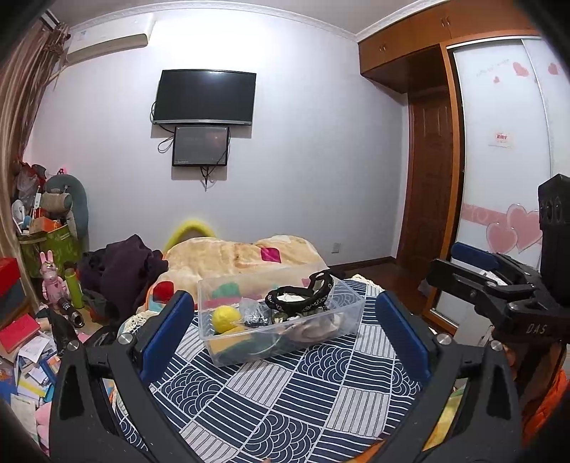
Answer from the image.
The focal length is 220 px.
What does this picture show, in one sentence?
A cluttered bedroom with a clear plastic bin of assorted items on a bed, two dark screens on the wall behind it, and black robot grippers in the foreground.

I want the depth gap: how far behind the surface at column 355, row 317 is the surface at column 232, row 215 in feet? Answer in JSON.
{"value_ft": 4.3}

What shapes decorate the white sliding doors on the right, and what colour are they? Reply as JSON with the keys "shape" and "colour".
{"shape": "hearts", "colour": "pink"}

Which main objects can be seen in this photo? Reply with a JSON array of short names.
["wall-mounted screens", "air conditioner", "clear plastic bin", "patterned bedding", "beige blanket", "dark clothing", "pink rabbit toy", "curtain", "wooden door", "white sliding doors", "robot grippers"]

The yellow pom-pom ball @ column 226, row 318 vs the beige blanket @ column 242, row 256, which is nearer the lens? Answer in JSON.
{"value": "yellow pom-pom ball"}

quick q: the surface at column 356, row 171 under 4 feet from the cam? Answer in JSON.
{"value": false}

